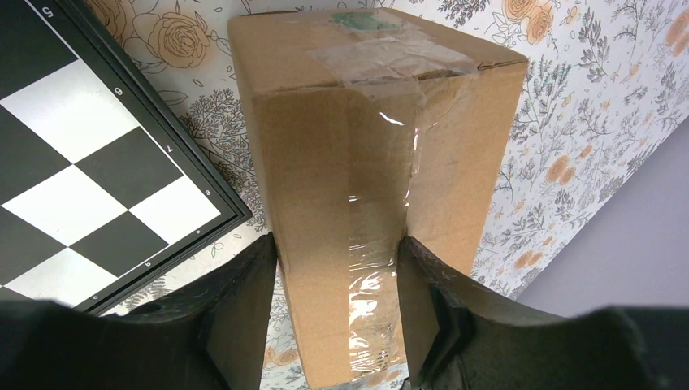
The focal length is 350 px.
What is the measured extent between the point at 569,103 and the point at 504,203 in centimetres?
13.3

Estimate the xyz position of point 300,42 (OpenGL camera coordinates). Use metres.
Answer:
(-0.018, 0.061, -0.136)

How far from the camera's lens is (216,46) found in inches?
7.34

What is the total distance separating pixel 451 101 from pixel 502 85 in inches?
0.82

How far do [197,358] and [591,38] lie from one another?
430 mm

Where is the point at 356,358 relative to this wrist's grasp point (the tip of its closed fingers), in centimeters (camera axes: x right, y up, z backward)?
(0.8, -6.8, -3.9)

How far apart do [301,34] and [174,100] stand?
88mm

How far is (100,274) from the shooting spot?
0.20 metres

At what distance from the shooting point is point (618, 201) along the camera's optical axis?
61.9 cm

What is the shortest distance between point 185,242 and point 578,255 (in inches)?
26.56

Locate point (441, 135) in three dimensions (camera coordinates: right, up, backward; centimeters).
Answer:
(3.3, 2.2, -12.0)

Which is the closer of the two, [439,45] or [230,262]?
[230,262]

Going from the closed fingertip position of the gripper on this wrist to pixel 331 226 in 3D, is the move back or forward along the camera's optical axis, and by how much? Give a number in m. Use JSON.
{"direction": "back", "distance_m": 0.024}

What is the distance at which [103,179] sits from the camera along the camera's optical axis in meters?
0.17

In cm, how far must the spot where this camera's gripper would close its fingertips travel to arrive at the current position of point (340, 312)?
3.4

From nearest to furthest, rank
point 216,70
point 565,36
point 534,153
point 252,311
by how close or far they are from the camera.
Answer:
point 252,311 → point 216,70 → point 565,36 → point 534,153

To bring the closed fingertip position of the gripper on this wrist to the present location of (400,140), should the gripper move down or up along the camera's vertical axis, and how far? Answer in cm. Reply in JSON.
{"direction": "up", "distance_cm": 3.8}

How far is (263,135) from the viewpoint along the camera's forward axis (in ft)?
0.32

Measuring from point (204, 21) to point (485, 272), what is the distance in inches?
19.35

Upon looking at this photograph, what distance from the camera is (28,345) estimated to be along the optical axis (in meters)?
0.03

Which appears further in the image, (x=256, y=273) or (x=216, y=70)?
(x=216, y=70)

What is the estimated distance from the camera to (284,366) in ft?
1.30

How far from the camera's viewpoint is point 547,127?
0.39 meters

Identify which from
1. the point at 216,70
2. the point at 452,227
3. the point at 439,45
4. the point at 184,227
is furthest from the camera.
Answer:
the point at 184,227

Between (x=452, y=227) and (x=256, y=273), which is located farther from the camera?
(x=452, y=227)

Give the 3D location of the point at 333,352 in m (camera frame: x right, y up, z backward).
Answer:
(-0.006, -0.079, -0.179)

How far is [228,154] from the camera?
0.733ft
